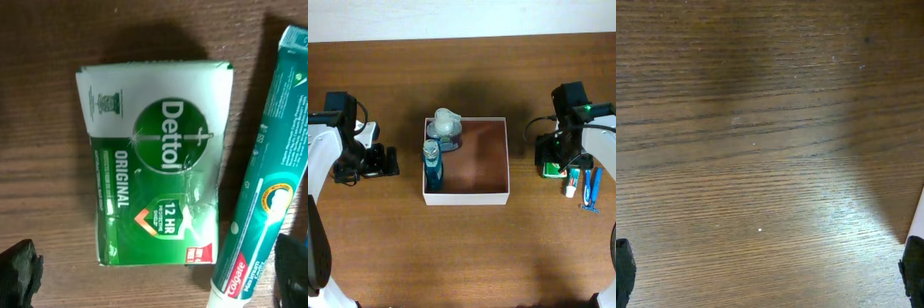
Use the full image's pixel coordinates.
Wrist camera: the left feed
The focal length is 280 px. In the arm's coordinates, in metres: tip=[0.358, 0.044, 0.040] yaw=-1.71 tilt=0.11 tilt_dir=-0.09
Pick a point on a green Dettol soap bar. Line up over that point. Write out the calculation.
Green Dettol soap bar: pixel (156, 185)
Spot straight below the gripper: (144, 223)
Gap right in the image ≈ 0.004 m
Gap up in the image ≈ 0.018 m
Image right, in the arm's axes = (cos(yaw), sin(yaw)) = (cos(-1.71), sin(-1.71)) = (-0.139, -0.990)
Image up, in the arm's axes = (-sin(yaw), cos(yaw)) = (0.990, -0.139)
Move = gap right × image right + gap up × image up = 0.004 × (-0.139, -0.990) + 0.018 × (0.990, -0.139) = (0.017, -0.006) m
New position = tip + move = (0.358, 0.044) + (0.017, -0.006) = (0.375, 0.038) m
Length of the move = √(0.017² + (-0.006)²) = 0.018 m
Lined up before the move (within 0.02 m)? 0.018 < 0.02, so yes
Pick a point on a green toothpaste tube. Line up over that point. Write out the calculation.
Green toothpaste tube: pixel (284, 163)
Spot straight below the gripper: (144, 223)
Gap right in the image ≈ 0.059 m
Gap up in the image ≈ 0.022 m
Image right, in the arm's axes = (cos(yaw), sin(yaw)) = (cos(-1.71), sin(-1.71)) = (-0.139, -0.990)
Image up, in the arm's axes = (-sin(yaw), cos(yaw)) = (0.990, -0.139)
Move = gap right × image right + gap up × image up = 0.059 × (-0.139, -0.990) + 0.022 × (0.990, -0.139) = (0.014, -0.061) m
New position = tip + move = (0.358, 0.044) + (0.014, -0.061) = (0.372, -0.017) m
Length of the move = √(0.014² + (-0.061)²) = 0.063 m
Lined up before the move (within 0.02 m)? 0.063 ≥ 0.02, so no
